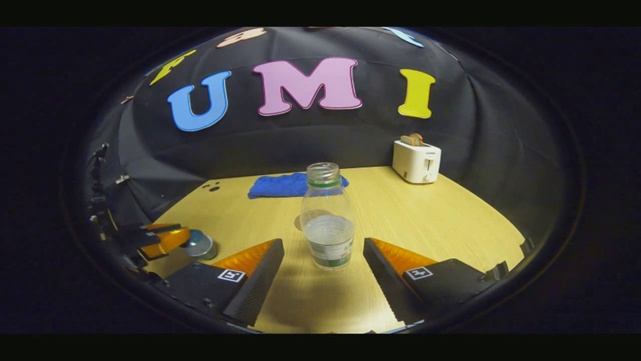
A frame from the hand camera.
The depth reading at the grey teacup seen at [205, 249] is 261 mm.
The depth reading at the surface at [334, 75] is 474 mm.
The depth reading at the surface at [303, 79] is 482 mm.
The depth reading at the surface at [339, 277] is 249 mm.
